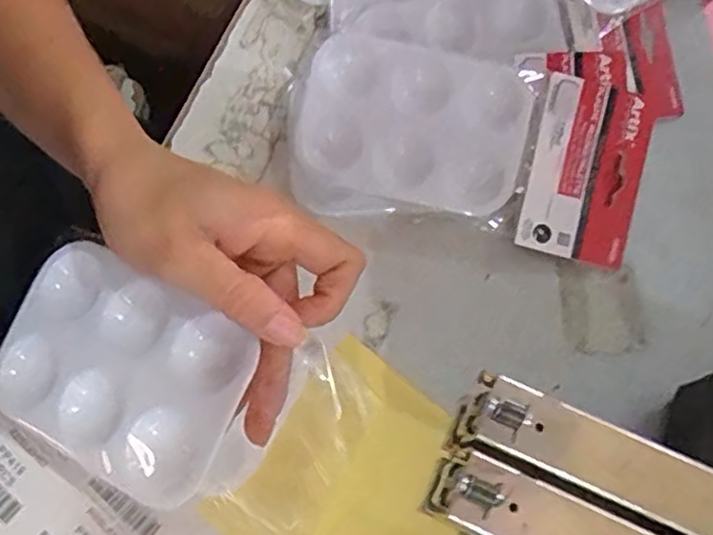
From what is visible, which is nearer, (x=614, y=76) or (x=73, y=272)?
(x=73, y=272)

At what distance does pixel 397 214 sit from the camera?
373mm

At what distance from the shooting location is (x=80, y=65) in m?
0.29

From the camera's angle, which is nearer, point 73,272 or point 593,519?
point 593,519

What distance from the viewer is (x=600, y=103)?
0.38m

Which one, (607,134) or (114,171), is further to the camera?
(607,134)

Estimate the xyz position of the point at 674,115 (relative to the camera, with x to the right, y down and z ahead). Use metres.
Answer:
(0.195, -0.093, 0.412)

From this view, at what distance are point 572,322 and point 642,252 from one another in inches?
2.52

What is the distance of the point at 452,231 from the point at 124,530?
23.4 centimetres

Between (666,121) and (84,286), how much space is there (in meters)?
0.35

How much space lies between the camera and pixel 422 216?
37.3 centimetres

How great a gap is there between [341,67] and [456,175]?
8.9cm

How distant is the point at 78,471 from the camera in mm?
330

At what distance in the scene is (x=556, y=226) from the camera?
369mm

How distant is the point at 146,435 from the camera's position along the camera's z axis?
0.26 meters

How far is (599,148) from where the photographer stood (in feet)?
1.25

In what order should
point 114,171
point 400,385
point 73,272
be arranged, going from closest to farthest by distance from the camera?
point 114,171, point 73,272, point 400,385

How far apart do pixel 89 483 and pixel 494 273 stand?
0.24 metres

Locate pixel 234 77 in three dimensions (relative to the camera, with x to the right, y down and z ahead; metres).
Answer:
(-0.077, -0.120, 0.414)

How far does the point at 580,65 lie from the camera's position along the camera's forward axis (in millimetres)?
389

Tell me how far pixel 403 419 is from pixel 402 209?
0.12m

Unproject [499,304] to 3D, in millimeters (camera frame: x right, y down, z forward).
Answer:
(80, 21, 369)

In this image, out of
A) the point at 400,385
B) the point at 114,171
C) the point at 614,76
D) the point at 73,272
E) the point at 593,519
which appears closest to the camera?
the point at 593,519
